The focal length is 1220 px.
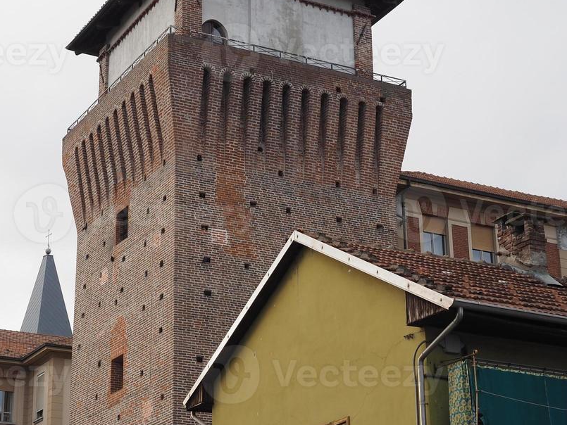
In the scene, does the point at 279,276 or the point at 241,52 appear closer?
the point at 279,276

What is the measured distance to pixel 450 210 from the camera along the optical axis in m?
39.0

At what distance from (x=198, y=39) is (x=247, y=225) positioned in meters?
5.09

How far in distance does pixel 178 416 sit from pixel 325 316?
10.3 m

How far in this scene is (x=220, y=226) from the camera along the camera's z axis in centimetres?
3157

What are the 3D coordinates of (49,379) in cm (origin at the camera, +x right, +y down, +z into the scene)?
(-913, 654, 4717)

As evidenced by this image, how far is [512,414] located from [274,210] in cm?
1659

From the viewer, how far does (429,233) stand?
38.2 meters

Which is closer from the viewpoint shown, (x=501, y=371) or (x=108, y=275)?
(x=501, y=371)

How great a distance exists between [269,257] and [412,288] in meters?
14.9

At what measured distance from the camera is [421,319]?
17.0m

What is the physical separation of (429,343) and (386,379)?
1076mm

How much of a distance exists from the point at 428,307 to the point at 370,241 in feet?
55.7

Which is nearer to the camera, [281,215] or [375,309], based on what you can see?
[375,309]

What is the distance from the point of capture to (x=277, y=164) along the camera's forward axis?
33.1 meters

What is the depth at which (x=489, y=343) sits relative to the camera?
56.6ft

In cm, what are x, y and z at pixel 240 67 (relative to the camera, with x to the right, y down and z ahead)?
(-115, -386, 3259)

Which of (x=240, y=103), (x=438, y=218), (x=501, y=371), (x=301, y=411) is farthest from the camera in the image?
(x=438, y=218)

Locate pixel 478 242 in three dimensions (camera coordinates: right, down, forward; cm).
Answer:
(621, 96, 3926)

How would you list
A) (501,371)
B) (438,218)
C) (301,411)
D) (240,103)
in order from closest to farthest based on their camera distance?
(501,371)
(301,411)
(240,103)
(438,218)

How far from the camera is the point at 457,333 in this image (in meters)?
17.2

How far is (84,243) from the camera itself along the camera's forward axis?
36543 mm

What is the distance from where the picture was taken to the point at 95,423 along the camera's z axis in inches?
1318
